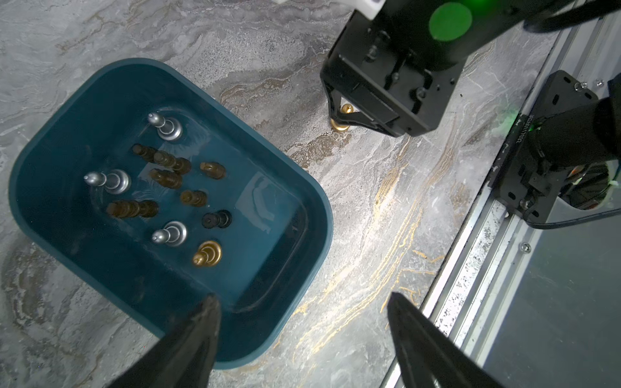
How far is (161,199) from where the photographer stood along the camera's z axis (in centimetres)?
23.2

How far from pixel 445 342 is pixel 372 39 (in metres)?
0.132

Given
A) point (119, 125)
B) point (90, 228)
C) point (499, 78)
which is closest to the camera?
point (90, 228)

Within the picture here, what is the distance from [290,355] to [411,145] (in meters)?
0.263

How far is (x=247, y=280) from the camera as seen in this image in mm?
230

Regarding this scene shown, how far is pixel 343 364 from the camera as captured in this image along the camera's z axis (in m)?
0.233

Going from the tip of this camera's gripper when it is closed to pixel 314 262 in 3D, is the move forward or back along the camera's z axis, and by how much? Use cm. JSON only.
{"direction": "forward", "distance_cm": 8.7}

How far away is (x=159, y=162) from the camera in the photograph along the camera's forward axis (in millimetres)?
195

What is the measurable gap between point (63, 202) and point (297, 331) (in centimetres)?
25.0

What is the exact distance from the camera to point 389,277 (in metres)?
0.248

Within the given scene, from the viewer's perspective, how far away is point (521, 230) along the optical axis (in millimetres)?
267

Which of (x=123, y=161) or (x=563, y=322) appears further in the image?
(x=563, y=322)

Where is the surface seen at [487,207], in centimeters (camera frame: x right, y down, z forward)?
(22.5, 2.8, 26.9)

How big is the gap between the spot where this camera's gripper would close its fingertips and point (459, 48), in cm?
13.6

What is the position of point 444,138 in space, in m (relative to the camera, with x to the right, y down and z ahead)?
(0.175, -0.053, 0.275)

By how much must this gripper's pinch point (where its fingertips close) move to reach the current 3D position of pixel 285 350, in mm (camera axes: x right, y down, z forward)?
(-22, 115, 134)

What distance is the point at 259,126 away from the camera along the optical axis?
25.4 centimetres

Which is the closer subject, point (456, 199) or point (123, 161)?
point (123, 161)

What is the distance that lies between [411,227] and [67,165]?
1.155ft

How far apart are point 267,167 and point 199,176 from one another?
0.074 m

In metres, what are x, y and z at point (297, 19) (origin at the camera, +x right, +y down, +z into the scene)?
(-0.010, -0.193, 0.272)

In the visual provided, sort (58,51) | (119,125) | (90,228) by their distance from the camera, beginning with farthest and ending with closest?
1. (58,51)
2. (119,125)
3. (90,228)

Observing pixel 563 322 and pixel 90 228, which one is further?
pixel 563 322

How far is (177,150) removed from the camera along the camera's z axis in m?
0.239

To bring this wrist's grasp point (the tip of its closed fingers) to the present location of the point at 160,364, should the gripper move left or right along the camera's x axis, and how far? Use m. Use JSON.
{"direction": "left", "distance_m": 0.041}

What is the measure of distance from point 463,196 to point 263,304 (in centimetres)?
26.4

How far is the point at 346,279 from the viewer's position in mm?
243
